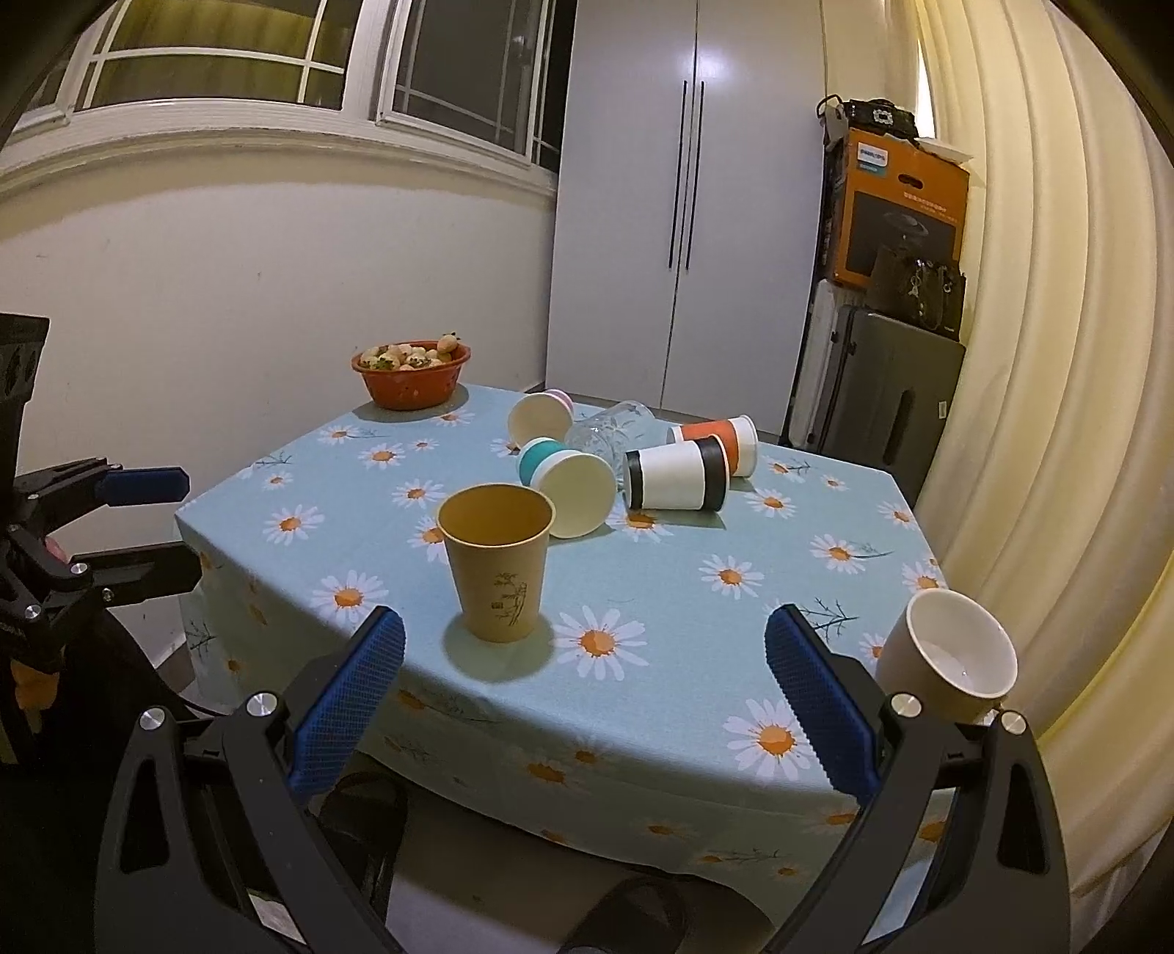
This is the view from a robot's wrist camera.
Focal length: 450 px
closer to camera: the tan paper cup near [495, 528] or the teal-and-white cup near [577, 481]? The tan paper cup.
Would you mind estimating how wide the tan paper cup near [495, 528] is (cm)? Roughly 5.7 cm.
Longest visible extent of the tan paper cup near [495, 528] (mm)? Roughly 101 mm.
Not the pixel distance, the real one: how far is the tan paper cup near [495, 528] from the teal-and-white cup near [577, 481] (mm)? Roughly 100 mm.
